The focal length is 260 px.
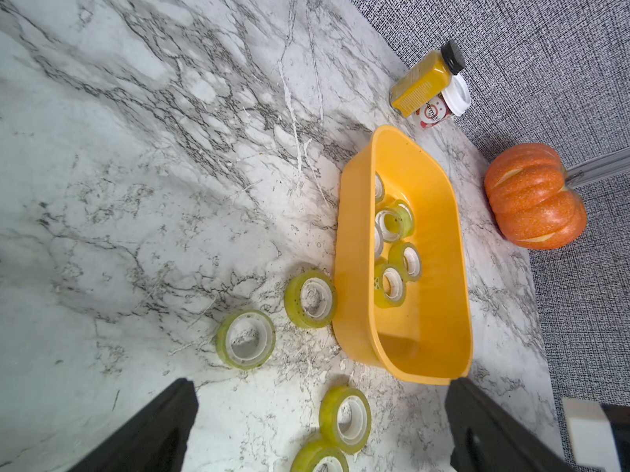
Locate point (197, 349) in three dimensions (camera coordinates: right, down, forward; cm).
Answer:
(-8.0, 7.3, 18.0)

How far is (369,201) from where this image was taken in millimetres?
232

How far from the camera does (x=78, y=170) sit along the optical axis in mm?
166

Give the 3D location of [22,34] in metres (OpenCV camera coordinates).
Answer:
(-0.181, -0.117, 0.167)

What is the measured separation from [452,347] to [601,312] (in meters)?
0.563

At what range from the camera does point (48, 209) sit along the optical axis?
0.153 m

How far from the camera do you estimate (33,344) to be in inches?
5.38

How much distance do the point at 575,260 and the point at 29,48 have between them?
95.0 cm

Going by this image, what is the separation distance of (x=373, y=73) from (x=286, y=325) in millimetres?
388

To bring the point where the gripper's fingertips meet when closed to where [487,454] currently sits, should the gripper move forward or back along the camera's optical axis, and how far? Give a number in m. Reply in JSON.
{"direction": "back", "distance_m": 0.022}

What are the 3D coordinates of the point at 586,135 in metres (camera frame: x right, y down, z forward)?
(0.625, -0.217, 0.608)

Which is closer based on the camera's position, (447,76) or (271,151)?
(271,151)

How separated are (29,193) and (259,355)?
0.164 meters

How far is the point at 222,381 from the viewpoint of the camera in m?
0.185

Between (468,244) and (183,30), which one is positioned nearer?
(183,30)

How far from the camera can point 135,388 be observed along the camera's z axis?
0.156 meters

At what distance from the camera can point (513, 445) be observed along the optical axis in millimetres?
63

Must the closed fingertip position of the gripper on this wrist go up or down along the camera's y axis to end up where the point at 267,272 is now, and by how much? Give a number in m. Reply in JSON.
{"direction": "up", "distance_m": 0.022}

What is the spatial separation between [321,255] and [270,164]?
0.097 meters

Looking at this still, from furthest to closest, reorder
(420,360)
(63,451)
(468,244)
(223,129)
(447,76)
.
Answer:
(468,244) → (447,76) → (420,360) → (223,129) → (63,451)

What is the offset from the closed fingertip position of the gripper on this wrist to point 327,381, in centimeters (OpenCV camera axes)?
(1.0, 7.0, 14.0)

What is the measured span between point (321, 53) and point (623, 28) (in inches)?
20.60

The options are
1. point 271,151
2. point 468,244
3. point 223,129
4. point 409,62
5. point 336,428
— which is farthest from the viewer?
point 409,62

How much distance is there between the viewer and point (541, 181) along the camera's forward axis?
0.482 metres

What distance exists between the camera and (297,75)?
0.312m

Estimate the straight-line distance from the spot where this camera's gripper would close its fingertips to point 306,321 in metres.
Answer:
0.124

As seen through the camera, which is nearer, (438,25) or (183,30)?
(183,30)
